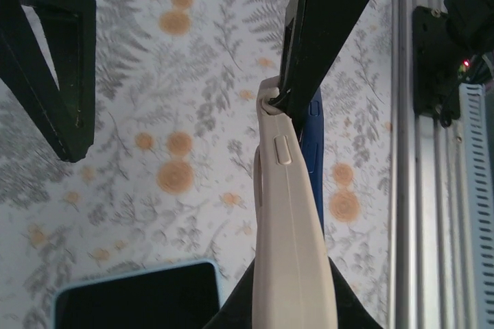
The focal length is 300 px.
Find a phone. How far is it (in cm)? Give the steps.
Position in the image: (165, 297)
Edge pixels: (56, 294), (218, 294)
Size in pixels = 218 - 56 = 162 px
Real size ≈ 14.7 cm
Depth = focal length · real size / size in pixels = 300 · 14.7 / 162 = 27.2 cm
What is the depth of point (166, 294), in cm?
29.0
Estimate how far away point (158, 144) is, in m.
0.344
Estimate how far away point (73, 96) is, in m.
0.123
